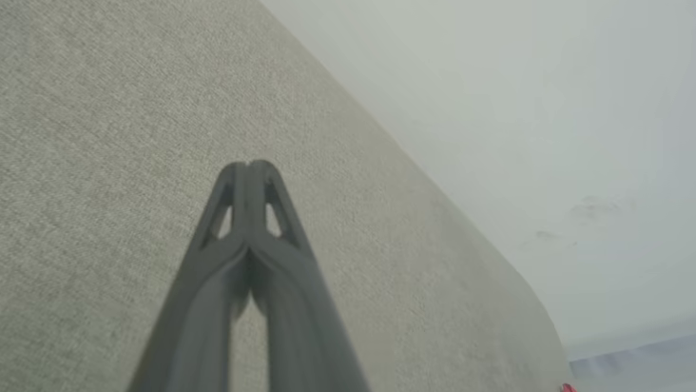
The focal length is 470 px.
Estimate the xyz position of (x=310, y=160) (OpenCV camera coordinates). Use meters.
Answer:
(-0.026, -0.026, 0.328)

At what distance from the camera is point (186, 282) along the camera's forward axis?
73mm

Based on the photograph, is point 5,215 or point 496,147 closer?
point 5,215

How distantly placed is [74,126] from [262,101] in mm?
148

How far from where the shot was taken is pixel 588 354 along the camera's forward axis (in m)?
1.24

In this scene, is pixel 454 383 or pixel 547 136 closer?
pixel 454 383

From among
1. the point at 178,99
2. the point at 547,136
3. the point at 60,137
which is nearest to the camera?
the point at 60,137

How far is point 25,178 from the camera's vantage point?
0.15 meters

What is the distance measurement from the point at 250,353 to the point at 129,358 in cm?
6.0

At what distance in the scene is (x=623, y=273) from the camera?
1011 mm

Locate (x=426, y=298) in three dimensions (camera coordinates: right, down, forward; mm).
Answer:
(58, 77, 383)

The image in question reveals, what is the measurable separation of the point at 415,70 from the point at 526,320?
34.6 cm

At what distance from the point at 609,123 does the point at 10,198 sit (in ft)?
2.60

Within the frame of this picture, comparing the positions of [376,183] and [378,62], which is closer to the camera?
[376,183]

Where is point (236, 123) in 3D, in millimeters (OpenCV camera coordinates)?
(-67, -44, 274)

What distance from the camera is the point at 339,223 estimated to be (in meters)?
0.32

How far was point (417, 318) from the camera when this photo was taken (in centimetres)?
35.8

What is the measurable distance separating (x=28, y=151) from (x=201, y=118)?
101 millimetres

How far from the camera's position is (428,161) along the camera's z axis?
794 millimetres

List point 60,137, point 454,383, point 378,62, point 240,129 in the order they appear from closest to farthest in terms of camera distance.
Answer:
point 60,137 → point 240,129 → point 454,383 → point 378,62

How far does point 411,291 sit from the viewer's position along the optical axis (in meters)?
0.37

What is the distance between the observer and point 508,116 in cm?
73.4

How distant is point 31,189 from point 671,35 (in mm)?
758
